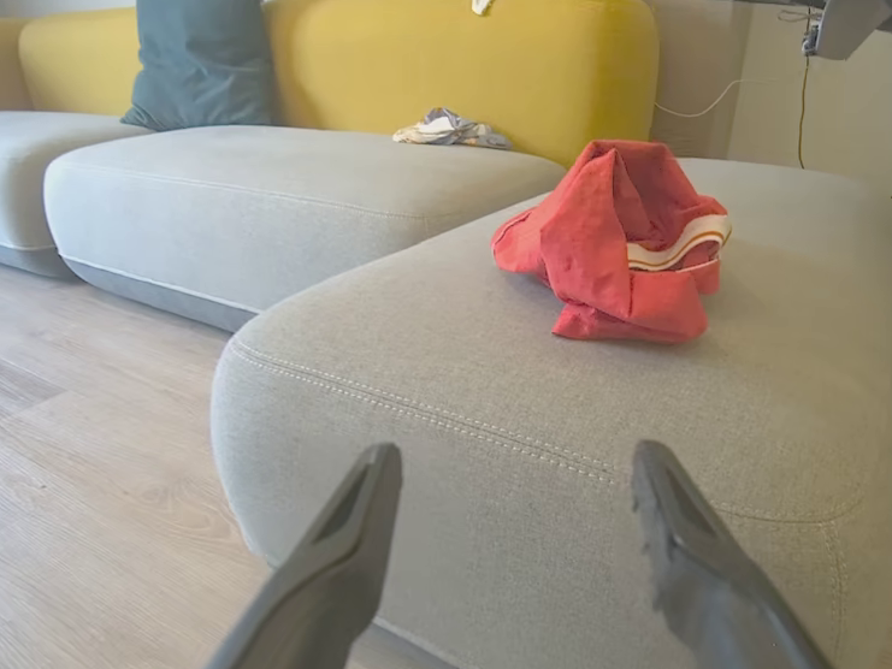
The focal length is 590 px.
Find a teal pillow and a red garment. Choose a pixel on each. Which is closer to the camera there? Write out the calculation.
Teal pillow: pixel (207, 65), depth ≈ 142.8 cm
Red garment: pixel (619, 240), depth ≈ 40.8 cm
Compare the depths: 40.8 < 142.8
Answer: red garment
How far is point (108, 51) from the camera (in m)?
1.682
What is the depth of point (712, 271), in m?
0.458
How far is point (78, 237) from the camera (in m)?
1.244
